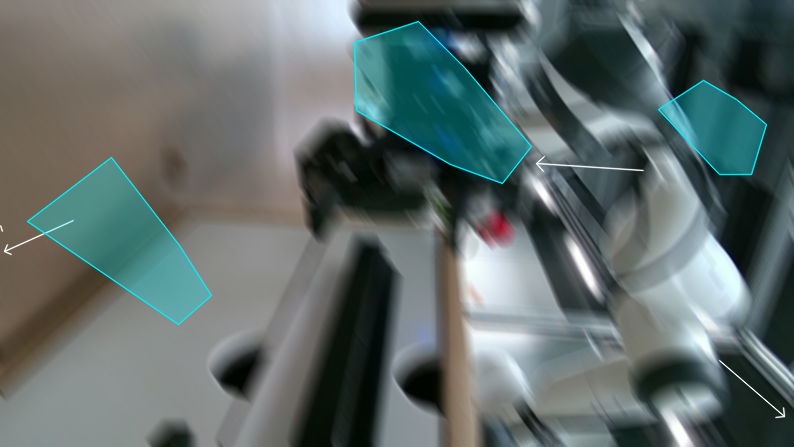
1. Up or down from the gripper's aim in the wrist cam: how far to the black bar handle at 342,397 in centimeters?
0.8 centimetres up
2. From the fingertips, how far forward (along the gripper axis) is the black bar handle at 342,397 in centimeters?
1.2 centimetres
